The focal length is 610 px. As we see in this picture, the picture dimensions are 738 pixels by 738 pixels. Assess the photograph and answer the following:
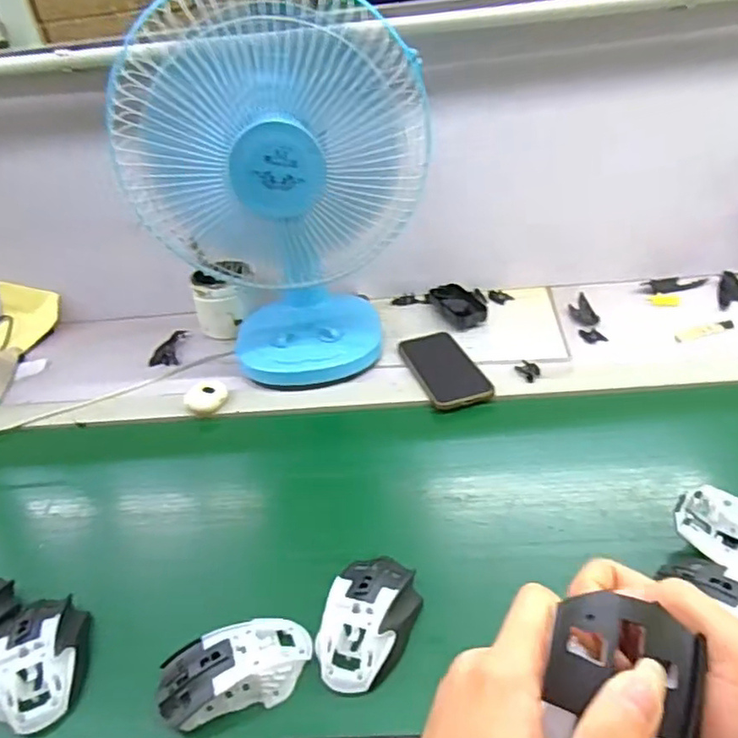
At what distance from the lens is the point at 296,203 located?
659 millimetres

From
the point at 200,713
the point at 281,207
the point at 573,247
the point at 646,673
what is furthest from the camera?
the point at 573,247

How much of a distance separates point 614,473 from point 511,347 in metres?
0.244

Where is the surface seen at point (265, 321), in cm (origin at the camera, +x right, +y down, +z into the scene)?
(-14.3, -6.6, 85.1)

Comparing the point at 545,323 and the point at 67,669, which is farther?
the point at 545,323

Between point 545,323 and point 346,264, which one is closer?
point 346,264

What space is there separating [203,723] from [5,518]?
586 millimetres

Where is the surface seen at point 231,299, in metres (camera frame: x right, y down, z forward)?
(-0.202, -0.101, 0.901)

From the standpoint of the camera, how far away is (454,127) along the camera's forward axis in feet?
3.014

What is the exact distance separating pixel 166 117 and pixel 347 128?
18.0 cm

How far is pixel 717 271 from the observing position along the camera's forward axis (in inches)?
35.56

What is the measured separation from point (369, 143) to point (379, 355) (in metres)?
0.285

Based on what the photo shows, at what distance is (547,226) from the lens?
37.94 inches

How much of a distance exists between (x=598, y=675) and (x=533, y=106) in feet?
2.773

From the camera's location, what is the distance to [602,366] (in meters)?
0.755

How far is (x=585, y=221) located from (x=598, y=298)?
13.4 centimetres

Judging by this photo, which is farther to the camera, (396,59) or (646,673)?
(396,59)

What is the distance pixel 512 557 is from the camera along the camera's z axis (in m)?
0.558

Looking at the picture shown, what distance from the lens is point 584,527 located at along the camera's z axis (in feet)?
1.821

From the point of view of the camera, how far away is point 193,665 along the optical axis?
45.7 cm

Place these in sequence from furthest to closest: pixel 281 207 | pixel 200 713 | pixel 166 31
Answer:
pixel 281 207
pixel 166 31
pixel 200 713

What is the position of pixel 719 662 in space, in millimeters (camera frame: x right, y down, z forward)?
(130, 109, 224)

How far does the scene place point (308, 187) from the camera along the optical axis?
0.644 meters
